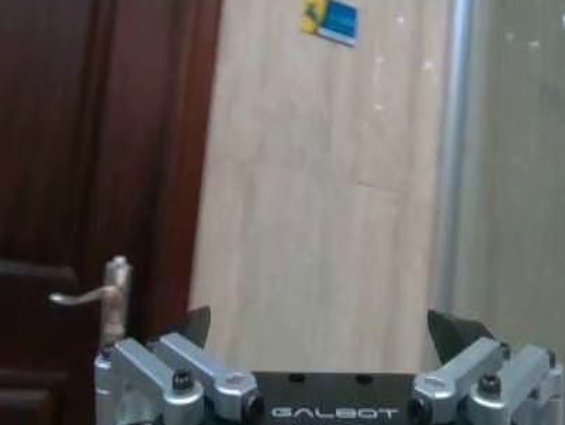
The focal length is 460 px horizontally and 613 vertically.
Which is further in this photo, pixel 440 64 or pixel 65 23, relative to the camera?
pixel 440 64

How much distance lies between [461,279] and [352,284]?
24.4cm

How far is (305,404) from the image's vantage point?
13.2 cm

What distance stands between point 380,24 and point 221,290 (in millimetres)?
516

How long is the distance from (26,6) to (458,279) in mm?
919

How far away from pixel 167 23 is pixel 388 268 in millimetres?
573

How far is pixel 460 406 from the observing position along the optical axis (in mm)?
129

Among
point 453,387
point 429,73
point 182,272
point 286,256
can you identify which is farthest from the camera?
point 429,73

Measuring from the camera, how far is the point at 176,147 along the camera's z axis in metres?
0.79

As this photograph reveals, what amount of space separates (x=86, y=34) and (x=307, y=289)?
0.55 m

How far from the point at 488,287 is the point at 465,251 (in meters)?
0.08

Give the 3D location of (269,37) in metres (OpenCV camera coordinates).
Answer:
(-0.024, -0.250, 0.853)

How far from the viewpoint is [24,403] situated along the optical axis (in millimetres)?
819

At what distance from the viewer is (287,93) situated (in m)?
0.86

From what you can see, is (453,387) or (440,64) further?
(440,64)

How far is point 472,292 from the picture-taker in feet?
3.17

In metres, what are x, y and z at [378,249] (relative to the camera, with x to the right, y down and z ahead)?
(0.198, 0.056, 0.924)

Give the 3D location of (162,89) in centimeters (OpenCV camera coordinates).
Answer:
(-23.1, -17.9, 87.9)

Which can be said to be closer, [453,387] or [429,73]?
[453,387]

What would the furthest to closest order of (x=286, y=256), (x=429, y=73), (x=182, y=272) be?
1. (x=429, y=73)
2. (x=286, y=256)
3. (x=182, y=272)

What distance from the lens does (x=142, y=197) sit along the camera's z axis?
87.3 centimetres

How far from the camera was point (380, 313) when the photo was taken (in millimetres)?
923

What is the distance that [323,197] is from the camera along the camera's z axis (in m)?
0.89
